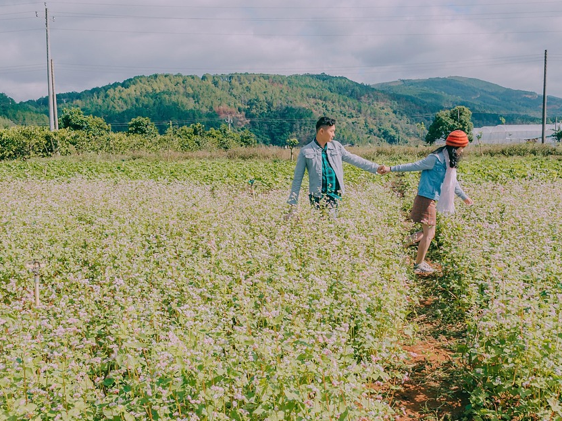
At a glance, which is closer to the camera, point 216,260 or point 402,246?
point 216,260

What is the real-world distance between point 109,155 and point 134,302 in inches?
1155

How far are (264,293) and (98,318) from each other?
1.65 m

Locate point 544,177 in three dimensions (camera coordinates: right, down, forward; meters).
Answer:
(8.97, -1.10, 17.24)

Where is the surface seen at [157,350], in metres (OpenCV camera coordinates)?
(-0.78, 0.89, 3.10)

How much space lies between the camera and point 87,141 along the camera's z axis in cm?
3517

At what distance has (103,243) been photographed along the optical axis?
6.91m

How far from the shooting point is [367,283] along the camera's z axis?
17.3ft

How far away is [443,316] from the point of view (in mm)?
6332

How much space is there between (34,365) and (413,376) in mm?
3497

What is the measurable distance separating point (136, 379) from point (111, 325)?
138 centimetres

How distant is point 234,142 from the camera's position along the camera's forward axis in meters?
67.2

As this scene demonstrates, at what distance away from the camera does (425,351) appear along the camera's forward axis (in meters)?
5.33

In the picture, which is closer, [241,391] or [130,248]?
[241,391]

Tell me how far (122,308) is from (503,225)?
246 inches

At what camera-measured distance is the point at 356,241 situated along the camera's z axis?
7060 mm

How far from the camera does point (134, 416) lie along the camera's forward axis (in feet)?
9.72

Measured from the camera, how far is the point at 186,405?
3202 mm

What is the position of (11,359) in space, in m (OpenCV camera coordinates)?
(-1.65, 0.91, 2.96)

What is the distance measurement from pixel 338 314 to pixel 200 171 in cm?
1794

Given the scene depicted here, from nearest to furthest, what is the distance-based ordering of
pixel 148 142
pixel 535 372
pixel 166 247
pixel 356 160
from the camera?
pixel 535 372 < pixel 166 247 < pixel 356 160 < pixel 148 142

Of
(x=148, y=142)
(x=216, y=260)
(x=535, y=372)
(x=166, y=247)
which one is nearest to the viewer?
(x=535, y=372)

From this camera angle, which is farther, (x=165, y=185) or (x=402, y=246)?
(x=165, y=185)
